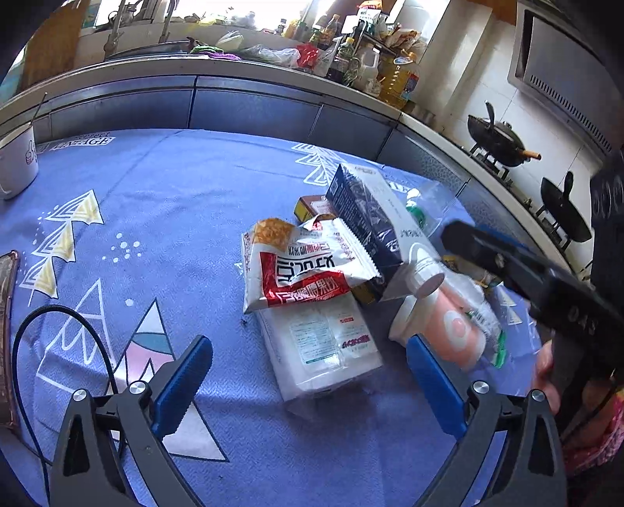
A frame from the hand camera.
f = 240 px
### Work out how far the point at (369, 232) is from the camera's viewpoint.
The depth is 18.1 cm.

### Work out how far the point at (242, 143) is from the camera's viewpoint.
The depth is 34.9 cm.

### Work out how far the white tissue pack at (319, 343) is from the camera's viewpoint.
The depth is 13.5 cm.

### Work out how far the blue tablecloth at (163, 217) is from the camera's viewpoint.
The depth is 19.8 cm.

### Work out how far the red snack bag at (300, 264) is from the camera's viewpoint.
The depth is 15.1 cm.

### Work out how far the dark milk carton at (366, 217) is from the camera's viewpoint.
The depth is 18.4 cm.

